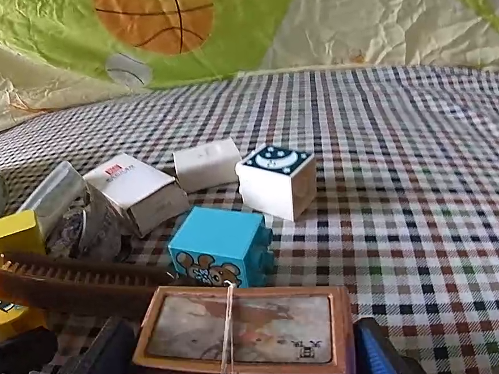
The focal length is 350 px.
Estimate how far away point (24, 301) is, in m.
0.13
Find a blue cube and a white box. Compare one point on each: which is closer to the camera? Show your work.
Blue cube: at (219, 246), depth: about 15.5 cm
White box: at (146, 195), depth: about 20.4 cm
Compare the depths: 15.5 < 20.4
Closer to the camera: blue cube
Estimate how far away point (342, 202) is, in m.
0.21
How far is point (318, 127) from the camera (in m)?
0.30
